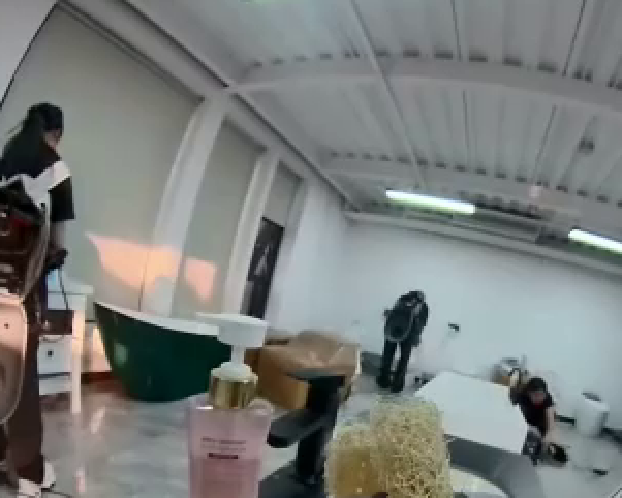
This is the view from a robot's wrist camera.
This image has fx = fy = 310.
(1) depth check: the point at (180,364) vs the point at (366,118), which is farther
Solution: Farther: the point at (366,118)
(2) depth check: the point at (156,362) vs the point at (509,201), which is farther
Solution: Farther: the point at (509,201)
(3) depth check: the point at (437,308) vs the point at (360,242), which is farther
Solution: Farther: the point at (360,242)
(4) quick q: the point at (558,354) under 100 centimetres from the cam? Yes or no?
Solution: No.
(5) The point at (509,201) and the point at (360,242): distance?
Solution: Looks like 254 centimetres.
